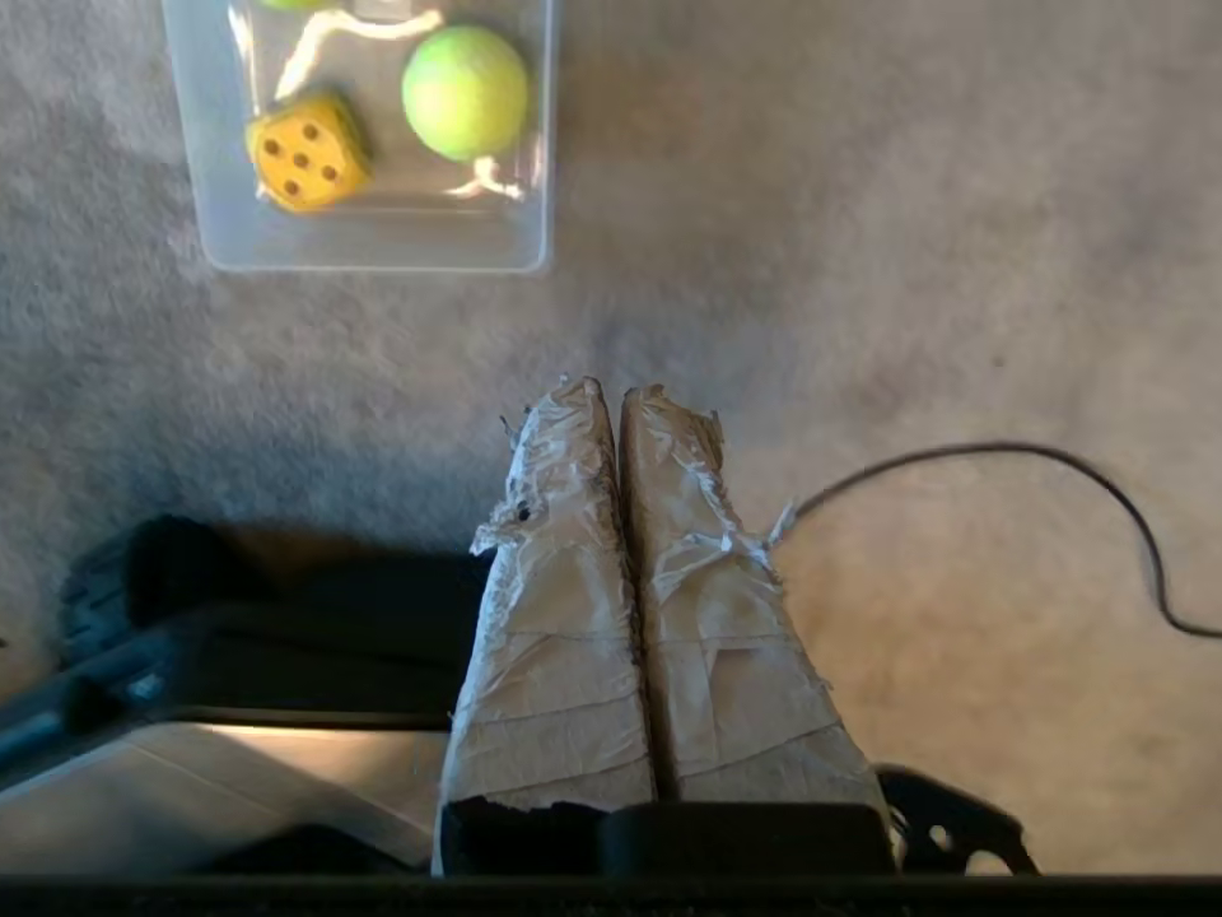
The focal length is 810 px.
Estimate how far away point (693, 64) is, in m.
0.459
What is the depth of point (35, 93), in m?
0.443
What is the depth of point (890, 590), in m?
0.685
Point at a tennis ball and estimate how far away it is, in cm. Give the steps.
Position in the image: (467, 71)
Opposite edges: (402, 93), (527, 93)
Size in pixels = 527 - 402 = 125 px
Physical size ≈ 6.3 cm
Distance = focal length · physical size / size in pixels = 810 · 6.3 / 125 = 40.8 cm
